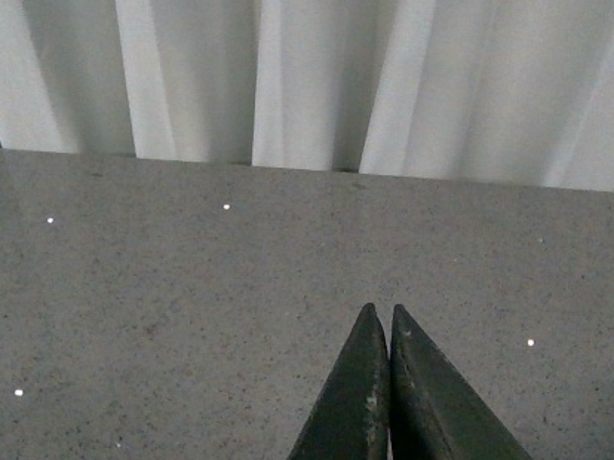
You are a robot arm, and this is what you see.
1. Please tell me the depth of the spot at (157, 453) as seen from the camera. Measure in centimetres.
Roughly 37.6 cm.
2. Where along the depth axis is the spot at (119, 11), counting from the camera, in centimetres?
Roughly 55.3 cm.
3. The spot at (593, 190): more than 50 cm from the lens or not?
Yes.
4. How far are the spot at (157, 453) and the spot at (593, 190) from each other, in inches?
Roughly 20.3 in.
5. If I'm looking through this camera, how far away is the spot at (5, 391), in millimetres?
Roughly 409 mm.
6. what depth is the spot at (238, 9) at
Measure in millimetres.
Roughly 583 mm.
